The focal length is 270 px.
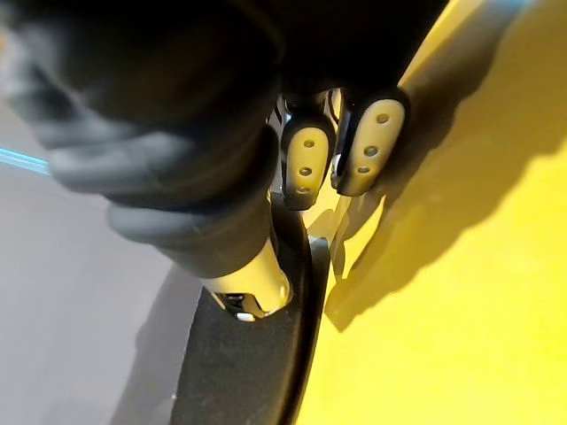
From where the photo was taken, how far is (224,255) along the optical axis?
7.9cm

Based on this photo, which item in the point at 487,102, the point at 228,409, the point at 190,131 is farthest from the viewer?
the point at 228,409

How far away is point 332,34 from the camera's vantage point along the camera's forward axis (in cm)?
6.3

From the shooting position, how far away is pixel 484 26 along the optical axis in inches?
3.28

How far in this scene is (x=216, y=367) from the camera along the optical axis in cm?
11.0

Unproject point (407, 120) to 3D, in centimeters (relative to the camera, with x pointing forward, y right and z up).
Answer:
(9.1, 4.5, 3.4)

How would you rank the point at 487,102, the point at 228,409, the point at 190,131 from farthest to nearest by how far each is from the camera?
the point at 228,409, the point at 487,102, the point at 190,131

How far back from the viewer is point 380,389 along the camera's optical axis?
3.13 inches

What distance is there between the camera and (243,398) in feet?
0.354

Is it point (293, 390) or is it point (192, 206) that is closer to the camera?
point (192, 206)

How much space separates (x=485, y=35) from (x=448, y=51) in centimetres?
1.5

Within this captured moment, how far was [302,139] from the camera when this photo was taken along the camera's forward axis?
0.294 ft

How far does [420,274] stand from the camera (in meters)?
0.079

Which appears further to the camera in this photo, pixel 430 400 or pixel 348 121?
pixel 348 121

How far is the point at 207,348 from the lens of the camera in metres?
0.111

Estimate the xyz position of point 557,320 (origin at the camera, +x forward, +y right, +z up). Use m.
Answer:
(0.048, 0.052, -0.018)

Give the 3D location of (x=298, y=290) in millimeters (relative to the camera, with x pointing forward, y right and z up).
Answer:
(126, 11, -32)

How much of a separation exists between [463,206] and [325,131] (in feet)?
0.152

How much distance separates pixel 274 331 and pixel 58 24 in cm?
11.4

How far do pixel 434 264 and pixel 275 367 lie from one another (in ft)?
0.249

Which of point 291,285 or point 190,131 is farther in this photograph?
point 291,285

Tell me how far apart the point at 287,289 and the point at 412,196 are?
0.204 ft
